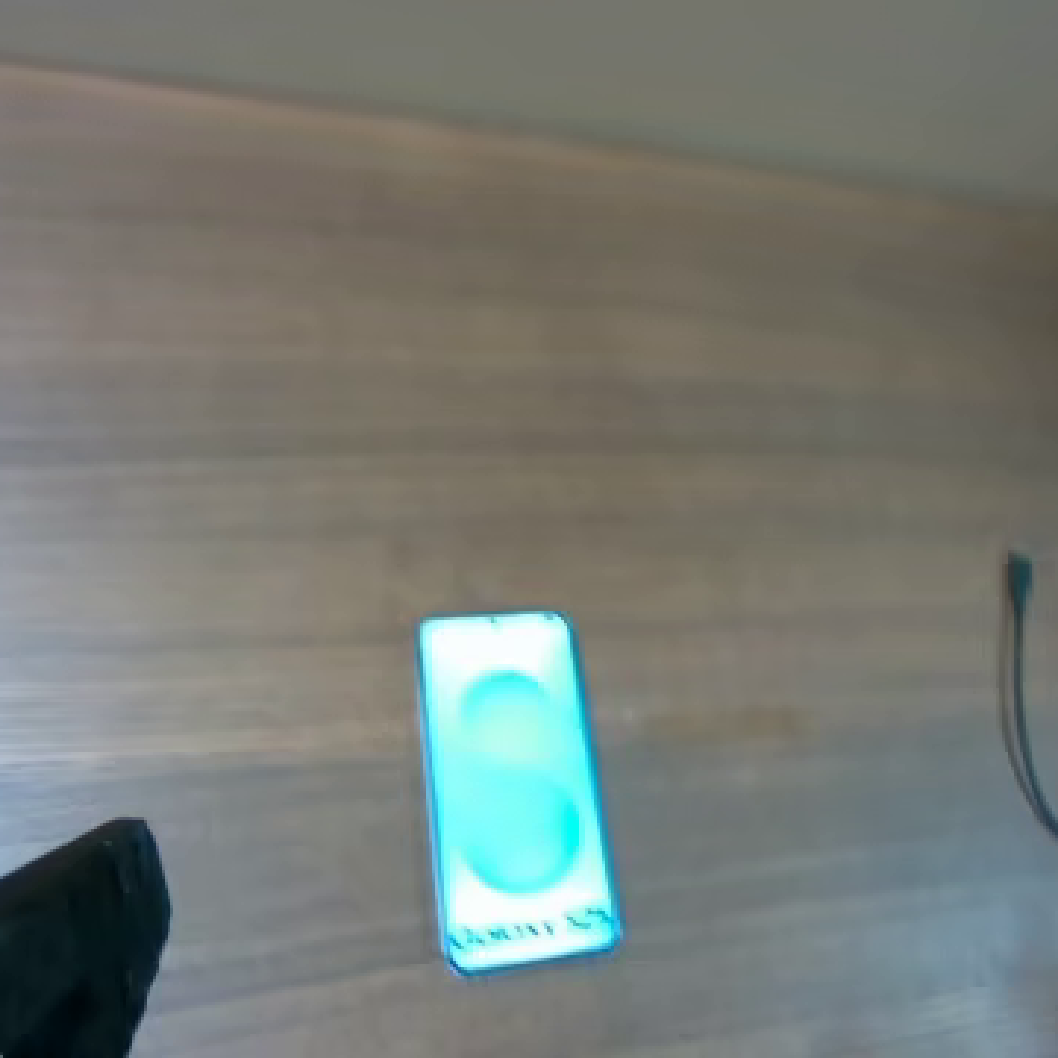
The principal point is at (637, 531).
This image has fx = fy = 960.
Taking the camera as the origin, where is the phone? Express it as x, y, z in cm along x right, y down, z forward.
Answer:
(-4.8, 11.7, 39.7)
